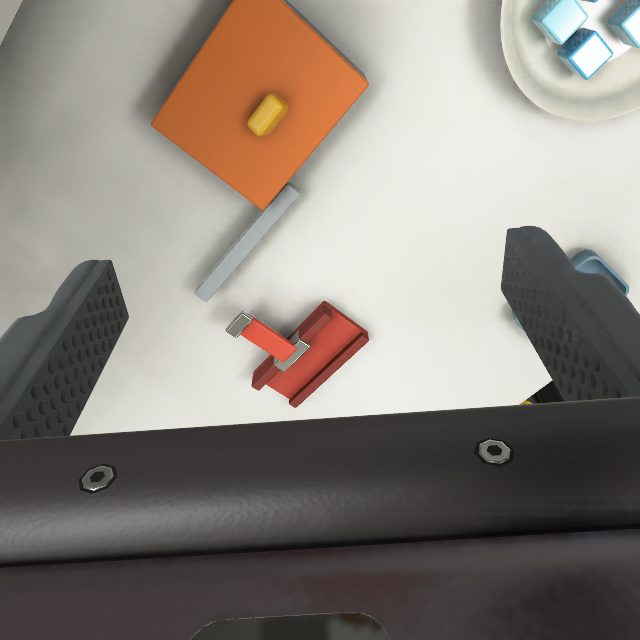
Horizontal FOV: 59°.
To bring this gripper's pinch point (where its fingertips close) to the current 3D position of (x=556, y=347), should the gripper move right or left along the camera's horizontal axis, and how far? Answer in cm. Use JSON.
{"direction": "right", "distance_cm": 5.5}

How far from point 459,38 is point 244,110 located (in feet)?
0.533

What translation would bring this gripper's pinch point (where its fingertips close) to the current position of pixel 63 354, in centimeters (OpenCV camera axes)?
(-5.5, 2.1, -3.6)

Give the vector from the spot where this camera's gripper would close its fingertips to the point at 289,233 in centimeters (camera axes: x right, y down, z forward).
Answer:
(-2.3, -6.1, 31.9)

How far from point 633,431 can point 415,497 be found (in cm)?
3.0

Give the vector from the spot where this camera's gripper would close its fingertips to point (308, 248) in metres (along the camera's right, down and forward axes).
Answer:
(-0.007, -0.049, 0.327)

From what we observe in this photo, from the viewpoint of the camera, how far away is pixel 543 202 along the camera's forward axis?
18.54 inches

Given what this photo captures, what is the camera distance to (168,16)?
0.392 meters

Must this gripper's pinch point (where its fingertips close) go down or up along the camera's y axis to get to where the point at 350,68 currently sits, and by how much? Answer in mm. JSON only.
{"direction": "up", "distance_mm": 155}

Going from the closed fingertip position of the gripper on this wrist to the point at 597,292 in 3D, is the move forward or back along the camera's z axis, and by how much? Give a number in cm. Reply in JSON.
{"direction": "back", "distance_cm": 4.1}

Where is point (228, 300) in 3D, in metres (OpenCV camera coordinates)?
(-0.084, -0.018, 0.517)

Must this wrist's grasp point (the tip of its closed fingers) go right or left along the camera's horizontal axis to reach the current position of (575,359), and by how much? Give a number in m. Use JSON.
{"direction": "right", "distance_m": 0.055}

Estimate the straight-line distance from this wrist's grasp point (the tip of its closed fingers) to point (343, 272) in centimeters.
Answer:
34.2

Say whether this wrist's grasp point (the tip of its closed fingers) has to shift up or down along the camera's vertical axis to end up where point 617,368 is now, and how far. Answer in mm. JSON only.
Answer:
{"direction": "down", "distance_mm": 22}

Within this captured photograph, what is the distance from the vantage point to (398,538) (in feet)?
0.206

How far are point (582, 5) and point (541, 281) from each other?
35.1cm

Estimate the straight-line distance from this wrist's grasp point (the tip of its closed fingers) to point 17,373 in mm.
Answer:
80

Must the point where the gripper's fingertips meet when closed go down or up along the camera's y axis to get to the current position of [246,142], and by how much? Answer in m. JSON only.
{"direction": "up", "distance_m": 0.113}

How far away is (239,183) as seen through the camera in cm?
41.8

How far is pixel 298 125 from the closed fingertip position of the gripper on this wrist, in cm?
26.4
